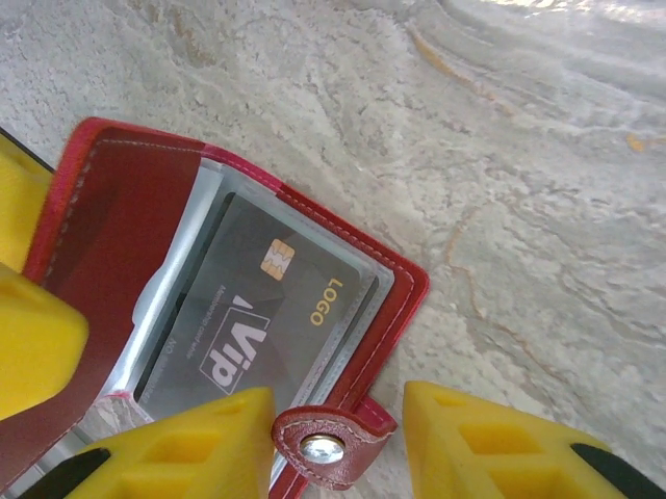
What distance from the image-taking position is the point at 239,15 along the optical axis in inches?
5.84

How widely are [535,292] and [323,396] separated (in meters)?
0.068

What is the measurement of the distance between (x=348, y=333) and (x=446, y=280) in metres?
0.033

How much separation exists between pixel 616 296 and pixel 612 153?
0.115 feet

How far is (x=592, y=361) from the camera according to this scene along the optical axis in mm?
99

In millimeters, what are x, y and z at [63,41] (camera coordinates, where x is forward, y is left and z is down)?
(193, 130, -100)

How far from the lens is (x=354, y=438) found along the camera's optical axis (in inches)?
3.57

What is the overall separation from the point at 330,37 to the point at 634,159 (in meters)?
0.094

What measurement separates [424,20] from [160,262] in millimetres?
110

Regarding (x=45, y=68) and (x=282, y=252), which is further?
(x=45, y=68)

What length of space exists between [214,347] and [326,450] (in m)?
0.060

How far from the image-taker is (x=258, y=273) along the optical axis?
0.427ft

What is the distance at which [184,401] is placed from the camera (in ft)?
0.462

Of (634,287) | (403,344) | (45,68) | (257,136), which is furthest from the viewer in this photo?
(45,68)

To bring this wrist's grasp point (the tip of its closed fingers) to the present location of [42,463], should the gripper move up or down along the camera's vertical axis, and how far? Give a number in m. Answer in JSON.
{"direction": "down", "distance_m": 0.066}

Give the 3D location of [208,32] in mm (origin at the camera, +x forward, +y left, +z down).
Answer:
(155, 48, -83)

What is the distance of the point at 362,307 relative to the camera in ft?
0.392

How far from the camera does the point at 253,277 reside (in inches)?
5.15

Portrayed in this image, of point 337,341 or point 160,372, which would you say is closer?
point 337,341

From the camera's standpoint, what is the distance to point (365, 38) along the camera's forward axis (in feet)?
0.416

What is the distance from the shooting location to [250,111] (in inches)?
5.70

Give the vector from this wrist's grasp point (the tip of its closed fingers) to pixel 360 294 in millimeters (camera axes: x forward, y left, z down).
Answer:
(26, -7, -22)

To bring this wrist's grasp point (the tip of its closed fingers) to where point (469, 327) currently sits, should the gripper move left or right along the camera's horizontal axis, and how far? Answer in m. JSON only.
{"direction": "right", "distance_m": 0.036}

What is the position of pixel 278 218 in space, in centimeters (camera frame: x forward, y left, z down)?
(12.9, 1.8, -1.0)

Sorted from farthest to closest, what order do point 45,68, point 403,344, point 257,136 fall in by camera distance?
point 45,68
point 257,136
point 403,344

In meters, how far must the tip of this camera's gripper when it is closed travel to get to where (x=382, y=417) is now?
0.031
